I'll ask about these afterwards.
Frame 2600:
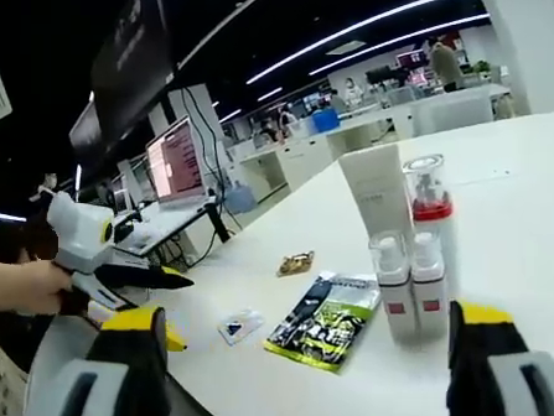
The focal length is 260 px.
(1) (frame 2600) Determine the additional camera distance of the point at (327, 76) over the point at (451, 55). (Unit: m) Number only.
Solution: 2.12
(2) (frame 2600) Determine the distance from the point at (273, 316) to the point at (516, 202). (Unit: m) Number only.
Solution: 0.44
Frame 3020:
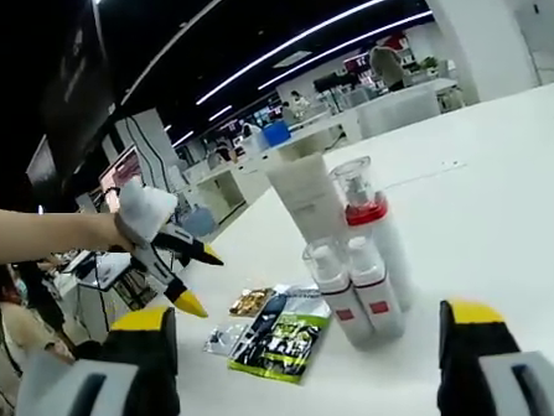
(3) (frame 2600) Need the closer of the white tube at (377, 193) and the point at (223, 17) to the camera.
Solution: white tube at (377, 193)
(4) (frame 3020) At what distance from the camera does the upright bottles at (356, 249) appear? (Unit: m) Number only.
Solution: 0.20
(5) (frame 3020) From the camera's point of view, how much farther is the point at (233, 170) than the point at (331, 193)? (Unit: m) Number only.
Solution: 2.98
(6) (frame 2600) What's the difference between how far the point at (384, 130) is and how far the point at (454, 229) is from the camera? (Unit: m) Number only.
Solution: 4.00
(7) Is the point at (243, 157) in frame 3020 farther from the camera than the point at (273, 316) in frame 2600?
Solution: yep
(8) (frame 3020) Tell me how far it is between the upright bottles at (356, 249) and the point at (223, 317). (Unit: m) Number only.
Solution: 0.30
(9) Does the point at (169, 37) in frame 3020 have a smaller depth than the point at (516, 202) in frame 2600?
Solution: nope
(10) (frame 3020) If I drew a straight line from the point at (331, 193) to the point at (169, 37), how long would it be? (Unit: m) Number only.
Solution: 3.62
